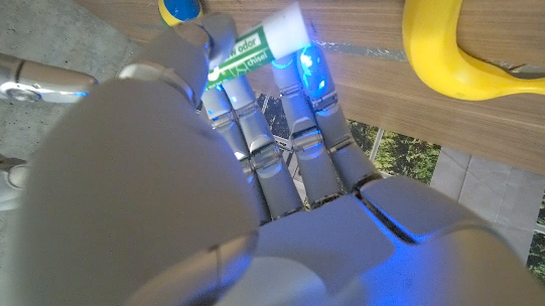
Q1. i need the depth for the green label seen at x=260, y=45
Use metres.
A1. About 0.122m.

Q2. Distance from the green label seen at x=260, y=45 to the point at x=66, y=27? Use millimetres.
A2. It's about 870mm.

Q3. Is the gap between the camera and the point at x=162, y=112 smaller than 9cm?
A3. yes

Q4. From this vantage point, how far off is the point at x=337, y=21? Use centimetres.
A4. Somewhere near 24.0cm.

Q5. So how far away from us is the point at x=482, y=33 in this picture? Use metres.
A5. The camera is 0.174m from the point at x=482, y=33.

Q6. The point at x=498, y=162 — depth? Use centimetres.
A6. The depth is 37.5cm.

